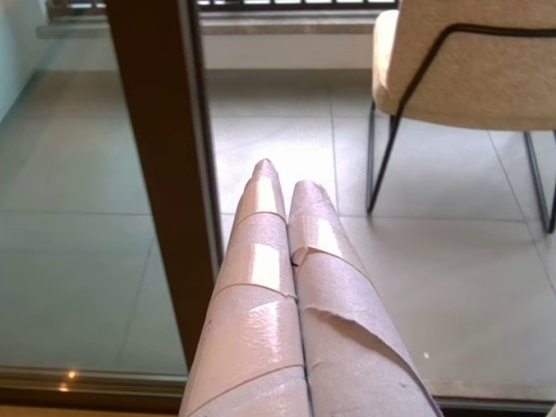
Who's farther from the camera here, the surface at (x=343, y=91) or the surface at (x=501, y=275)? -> The surface at (x=343, y=91)
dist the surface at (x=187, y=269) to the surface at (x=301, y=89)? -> ~5.4 feet
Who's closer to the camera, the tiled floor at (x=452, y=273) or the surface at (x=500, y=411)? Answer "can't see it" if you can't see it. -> The surface at (x=500, y=411)
